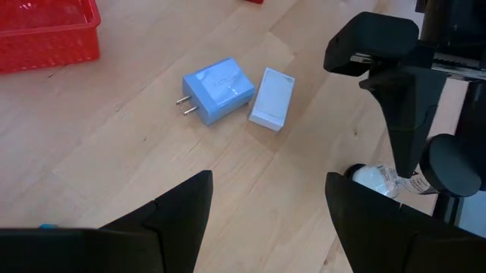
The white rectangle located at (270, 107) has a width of 3.5 cm.
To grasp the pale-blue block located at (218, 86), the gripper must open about 5.9 cm.
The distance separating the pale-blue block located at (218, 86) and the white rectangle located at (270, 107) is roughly 5.8 cm.
